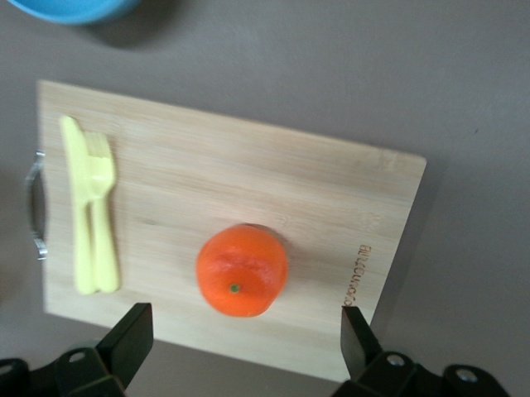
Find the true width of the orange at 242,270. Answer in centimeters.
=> Roughly 7.2cm.
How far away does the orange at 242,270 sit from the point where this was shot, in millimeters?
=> Roughly 244mm.
